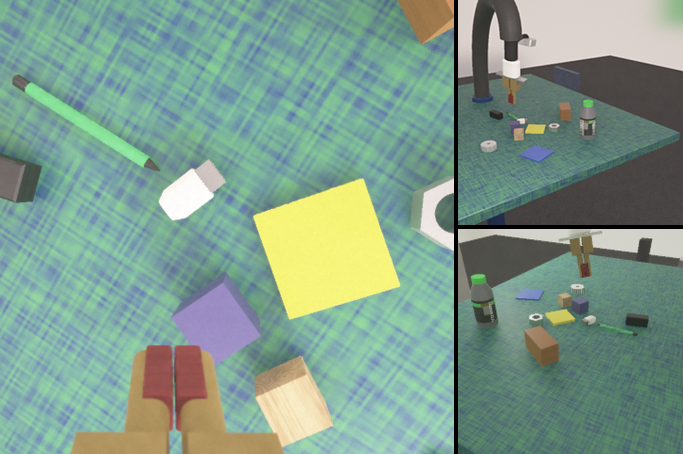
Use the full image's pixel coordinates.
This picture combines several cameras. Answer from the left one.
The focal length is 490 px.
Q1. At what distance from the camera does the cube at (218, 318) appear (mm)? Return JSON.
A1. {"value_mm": 249}

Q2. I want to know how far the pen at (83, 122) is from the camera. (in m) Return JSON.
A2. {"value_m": 0.270}

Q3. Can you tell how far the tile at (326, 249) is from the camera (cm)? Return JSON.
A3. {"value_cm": 27.0}

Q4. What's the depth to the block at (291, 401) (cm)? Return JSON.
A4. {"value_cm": 25.5}

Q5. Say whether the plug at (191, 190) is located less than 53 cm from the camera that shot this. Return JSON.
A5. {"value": true}

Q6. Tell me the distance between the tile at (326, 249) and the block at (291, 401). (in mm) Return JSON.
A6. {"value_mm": 81}

